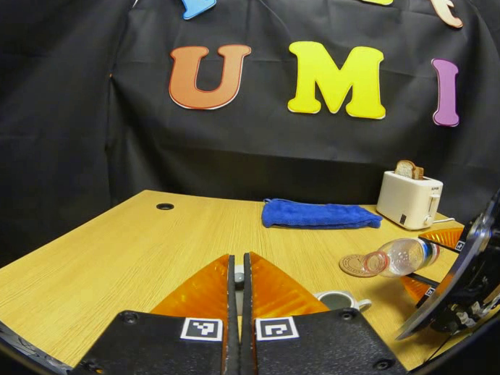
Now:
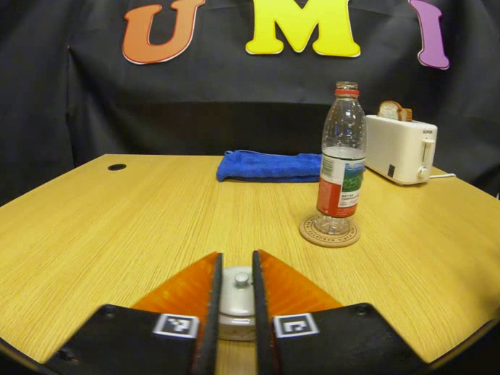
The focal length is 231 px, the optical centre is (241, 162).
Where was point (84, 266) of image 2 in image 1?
hidden
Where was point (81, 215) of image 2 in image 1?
[154, 256]
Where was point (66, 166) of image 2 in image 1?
[104, 197]
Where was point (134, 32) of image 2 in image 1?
[181, 74]
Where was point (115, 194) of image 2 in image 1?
[178, 236]
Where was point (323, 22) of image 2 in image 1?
[357, 84]
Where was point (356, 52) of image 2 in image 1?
[382, 114]
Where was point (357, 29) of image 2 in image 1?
[385, 91]
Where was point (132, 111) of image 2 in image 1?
[176, 152]
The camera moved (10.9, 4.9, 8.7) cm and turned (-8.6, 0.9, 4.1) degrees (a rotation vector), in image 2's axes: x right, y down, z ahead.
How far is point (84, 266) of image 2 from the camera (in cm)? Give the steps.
In image 1: hidden, so can't triangulate
Depth by eye ≈ 19.0 cm
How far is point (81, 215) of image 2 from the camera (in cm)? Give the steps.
In image 1: (154, 256)
Lens distortion: too large to triangulate
Depth by eye ≈ 30.0 cm
